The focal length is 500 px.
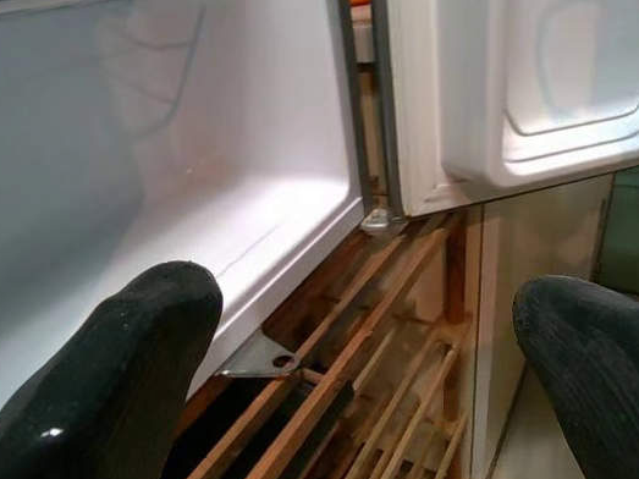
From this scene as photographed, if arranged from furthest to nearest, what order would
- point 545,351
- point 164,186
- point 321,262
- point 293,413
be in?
point 164,186 > point 321,262 > point 293,413 > point 545,351

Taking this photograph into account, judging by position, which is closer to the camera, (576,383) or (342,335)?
(576,383)

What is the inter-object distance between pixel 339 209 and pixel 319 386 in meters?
0.162

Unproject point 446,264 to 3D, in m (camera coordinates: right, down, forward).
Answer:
(0.154, 0.031, 0.598)

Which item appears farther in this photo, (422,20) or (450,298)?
(450,298)

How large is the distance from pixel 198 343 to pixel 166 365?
1.6cm

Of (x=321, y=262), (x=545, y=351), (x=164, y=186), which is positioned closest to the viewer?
(x=545, y=351)

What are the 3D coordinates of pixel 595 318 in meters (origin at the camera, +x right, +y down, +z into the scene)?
(0.042, 0.012, 0.075)

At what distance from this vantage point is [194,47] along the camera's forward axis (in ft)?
1.433

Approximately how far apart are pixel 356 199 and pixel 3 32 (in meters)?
0.294

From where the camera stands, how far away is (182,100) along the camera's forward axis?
18.67 inches

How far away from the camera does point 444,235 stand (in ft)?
1.489

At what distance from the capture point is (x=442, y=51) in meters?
0.341

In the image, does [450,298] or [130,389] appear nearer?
[130,389]

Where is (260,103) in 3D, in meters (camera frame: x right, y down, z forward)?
(-0.050, -0.118, 0.434)

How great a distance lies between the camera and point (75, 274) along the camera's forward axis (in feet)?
1.296

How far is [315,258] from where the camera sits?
39.4 cm

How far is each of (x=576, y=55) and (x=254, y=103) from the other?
0.260 metres

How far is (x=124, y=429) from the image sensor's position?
6.4 cm

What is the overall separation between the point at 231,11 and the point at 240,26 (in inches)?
0.50

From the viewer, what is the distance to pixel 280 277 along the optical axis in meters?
0.359

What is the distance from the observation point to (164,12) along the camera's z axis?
429mm

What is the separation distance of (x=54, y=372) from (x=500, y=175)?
13.38 inches
